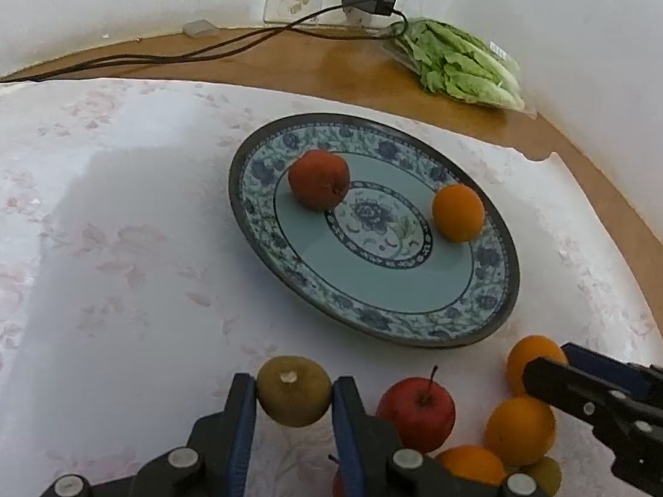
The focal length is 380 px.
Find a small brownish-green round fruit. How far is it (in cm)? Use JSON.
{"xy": [293, 386], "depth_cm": 11.3}
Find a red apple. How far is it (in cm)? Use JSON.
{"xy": [420, 408], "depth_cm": 12.5}
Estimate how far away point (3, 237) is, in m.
0.15
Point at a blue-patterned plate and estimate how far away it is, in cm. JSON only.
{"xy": [372, 261], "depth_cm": 19.1}
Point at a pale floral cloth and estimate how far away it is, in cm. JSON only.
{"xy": [63, 294], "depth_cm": 14.6}
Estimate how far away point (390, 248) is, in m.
0.20
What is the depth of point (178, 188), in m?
0.20
